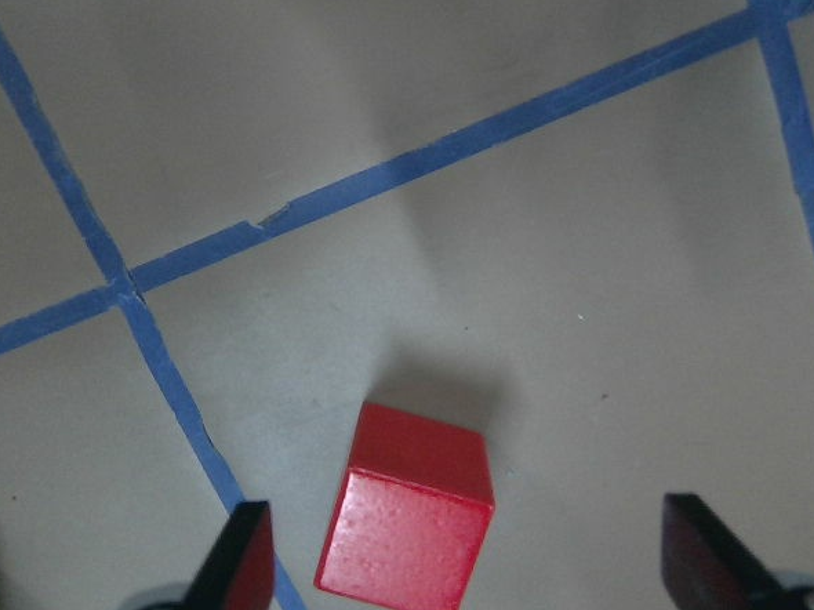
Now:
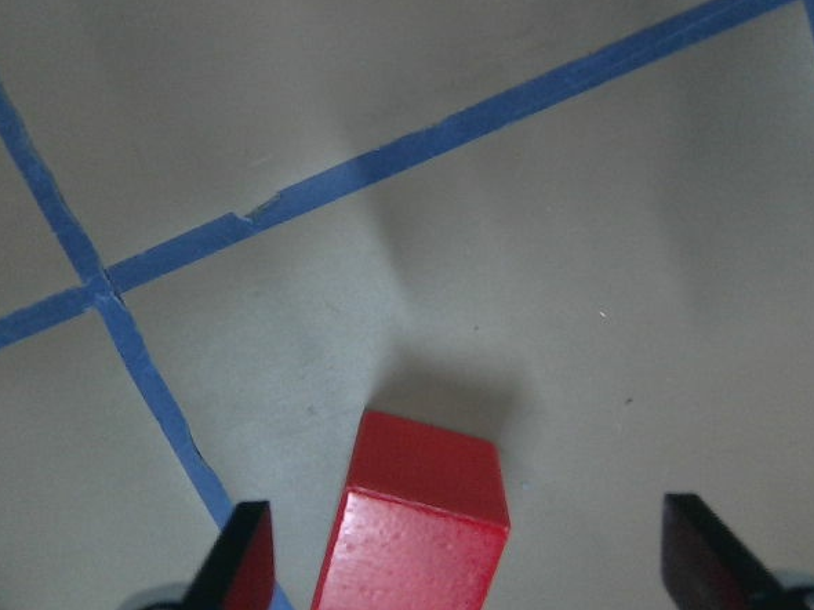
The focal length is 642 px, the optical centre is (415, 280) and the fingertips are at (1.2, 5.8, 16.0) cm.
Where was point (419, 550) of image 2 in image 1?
[413, 526]
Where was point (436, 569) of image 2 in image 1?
[428, 543]
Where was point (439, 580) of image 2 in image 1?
[431, 553]
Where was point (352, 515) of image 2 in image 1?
[353, 493]
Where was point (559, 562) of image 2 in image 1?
[541, 544]
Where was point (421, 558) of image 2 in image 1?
[415, 533]
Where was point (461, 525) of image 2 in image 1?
[451, 503]
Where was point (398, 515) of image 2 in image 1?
[394, 493]
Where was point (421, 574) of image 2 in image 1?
[414, 548]
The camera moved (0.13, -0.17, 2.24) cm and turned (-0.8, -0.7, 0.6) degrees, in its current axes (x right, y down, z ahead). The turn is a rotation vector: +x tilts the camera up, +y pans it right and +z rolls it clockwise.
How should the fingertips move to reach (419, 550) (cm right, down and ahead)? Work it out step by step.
Match in image 1: (413, 526)
Lens distortion: small
Corrected for the turn = (413, 526) rotated by (0.8, 0.7, -0.6) degrees = (423, 516)
Parallax in y = 516 - 550 = -34 px
Pixels from centre = 516 - 280 = 236 px
Depth = (focal length * move down - pixels from centre * move ahead) / parallax = (642 * (-0.17) - 236 * 2.24) / (-34) = (-109.14 - 528.64) / (-34) = -637.78 / (-34) = 18.8 cm
Right of the camera = (x - centre x) * depth / focal length = (419 - 415) * 18.8 / 642 = 0.1 cm
Down from the camera = (y - centre y) * depth / focal length = (550 - 280) * 18.8 / 642 = 7.9 cm
From the fingertips = (right, down, depth) - fingertips = (0.1, 7.9, 18.8) - (1.2, 5.8, 16.0) = (-1.1, 2.1, 2.8) cm
If I closed now, would that point be between the fingertips? no
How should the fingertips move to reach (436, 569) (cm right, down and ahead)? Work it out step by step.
Match in image 1: (428, 543)
Lens distortion: small
Corrected for the turn = (428, 543) rotated by (0.8, 0.7, -0.6) degrees = (438, 532)
Parallax in y = 532 - 569 = -37 px
Pixels from centre = 532 - 280 = 252 px
Depth = (focal length * move down - pixels from centre * move ahead) / parallax = (642 * (-0.17) - 252 * 2.24) / (-37) = (-109.14 - 564.48) / (-37) = -673.62 / (-37) = 18.2 cm
Right of the camera = (x - centre x) * depth / focal length = (436 - 415) * 18.2 / 642 = 0.6 cm
Down from the camera = (y - centre y) * depth / focal length = (569 - 280) * 18.2 / 642 = 8.2 cm
From the fingertips = (right, down, depth) - fingertips = (0.6, 8.2, 18.2) - (1.2, 5.8, 16.0) = (-0.6, 2.4, 2.2) cm
If I closed now, would that point be between the fingertips? no
